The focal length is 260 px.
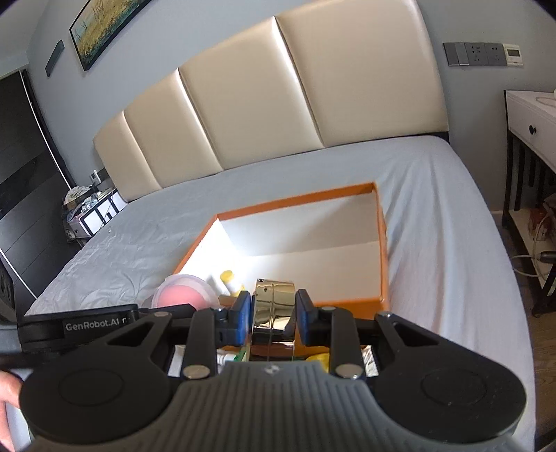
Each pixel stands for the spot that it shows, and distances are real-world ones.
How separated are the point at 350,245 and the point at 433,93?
63.3 cm

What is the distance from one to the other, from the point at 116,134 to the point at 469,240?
64.28 inches

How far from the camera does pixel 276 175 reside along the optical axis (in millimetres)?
867

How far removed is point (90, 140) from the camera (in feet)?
4.759

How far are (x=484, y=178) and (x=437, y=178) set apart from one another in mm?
557

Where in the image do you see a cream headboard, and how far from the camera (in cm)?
(278, 104), 86.6 cm

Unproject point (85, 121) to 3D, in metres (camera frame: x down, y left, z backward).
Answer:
(-0.795, 1.339, -1.351)

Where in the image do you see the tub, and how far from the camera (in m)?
(184, 291), 0.219 m

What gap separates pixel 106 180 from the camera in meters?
1.702

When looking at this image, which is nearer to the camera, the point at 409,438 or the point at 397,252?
the point at 409,438

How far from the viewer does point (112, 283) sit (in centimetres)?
70.0

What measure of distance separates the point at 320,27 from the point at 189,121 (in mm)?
682

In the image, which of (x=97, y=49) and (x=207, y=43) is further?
(x=97, y=49)

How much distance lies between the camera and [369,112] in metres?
0.769

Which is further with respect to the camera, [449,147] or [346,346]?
[449,147]

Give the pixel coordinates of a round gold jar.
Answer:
(275, 306)

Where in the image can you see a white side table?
(531, 124)

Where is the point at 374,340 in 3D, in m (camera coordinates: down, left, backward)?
(0.039, -0.036, -0.084)

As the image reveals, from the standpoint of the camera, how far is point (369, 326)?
8.7 cm

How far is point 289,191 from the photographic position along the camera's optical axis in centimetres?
73.5

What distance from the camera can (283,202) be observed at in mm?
436
